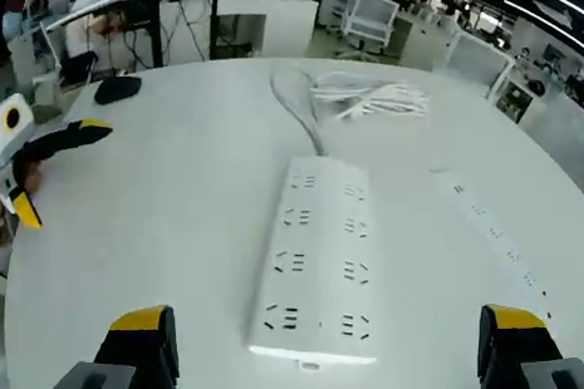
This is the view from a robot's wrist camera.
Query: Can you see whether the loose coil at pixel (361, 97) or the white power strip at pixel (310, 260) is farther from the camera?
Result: loose coil
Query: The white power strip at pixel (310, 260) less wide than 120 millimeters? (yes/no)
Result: Yes
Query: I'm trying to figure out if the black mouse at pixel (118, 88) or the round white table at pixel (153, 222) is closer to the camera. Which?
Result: round white table
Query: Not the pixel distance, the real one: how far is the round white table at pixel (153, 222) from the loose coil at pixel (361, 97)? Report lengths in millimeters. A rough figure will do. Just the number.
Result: 341
